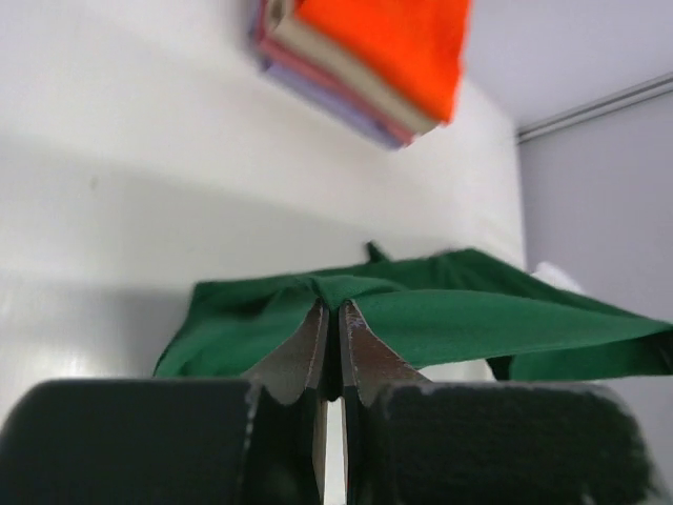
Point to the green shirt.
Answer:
(473,317)

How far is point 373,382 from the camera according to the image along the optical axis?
76 mm

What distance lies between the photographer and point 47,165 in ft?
0.953

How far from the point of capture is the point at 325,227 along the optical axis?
18.46 inches

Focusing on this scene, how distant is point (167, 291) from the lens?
1.102 feet

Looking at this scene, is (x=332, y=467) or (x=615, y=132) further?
(x=615, y=132)

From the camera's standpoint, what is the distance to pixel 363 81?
1.512 ft

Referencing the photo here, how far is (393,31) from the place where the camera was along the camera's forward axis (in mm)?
437

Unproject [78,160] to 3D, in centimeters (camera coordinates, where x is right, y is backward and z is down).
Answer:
(-19.4, -30.4, -7.3)

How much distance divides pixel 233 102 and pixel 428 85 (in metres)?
0.224

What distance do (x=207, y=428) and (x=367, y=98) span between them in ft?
1.646

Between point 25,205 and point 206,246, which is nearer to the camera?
point 25,205

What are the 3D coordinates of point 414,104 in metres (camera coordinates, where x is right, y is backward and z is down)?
(0.091, -0.494, -0.185)

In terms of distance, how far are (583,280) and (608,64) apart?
414mm

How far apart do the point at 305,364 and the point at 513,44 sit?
0.822 metres

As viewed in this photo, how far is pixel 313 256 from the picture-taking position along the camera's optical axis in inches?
17.75

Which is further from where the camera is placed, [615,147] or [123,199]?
[615,147]

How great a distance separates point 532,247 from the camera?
0.927m
